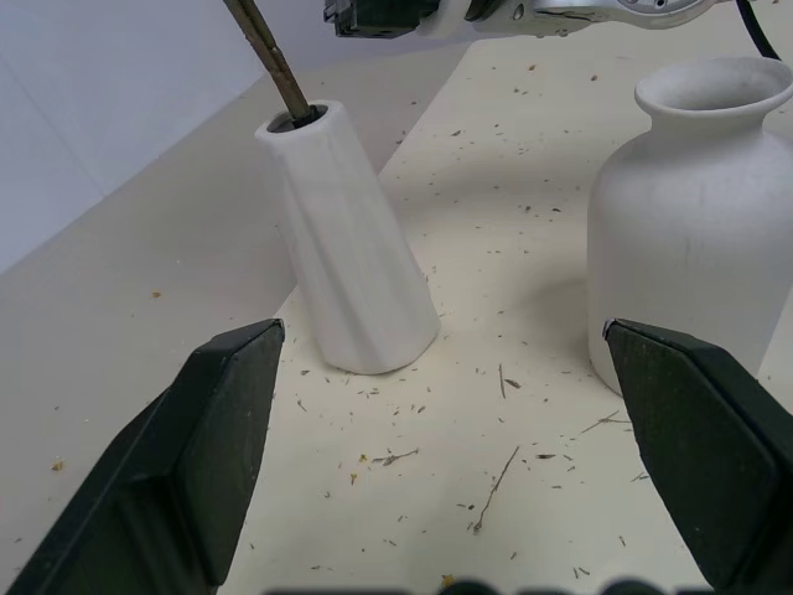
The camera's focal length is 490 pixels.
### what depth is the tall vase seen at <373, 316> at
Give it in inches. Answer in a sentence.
Seen from the camera, the tall vase seen at <373, 316> lies at a depth of 9.2 inches.

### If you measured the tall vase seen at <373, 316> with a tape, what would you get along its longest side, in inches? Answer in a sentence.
The estimated length of the tall vase seen at <373, 316> is 4.8 inches.

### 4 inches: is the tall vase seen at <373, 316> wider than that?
No

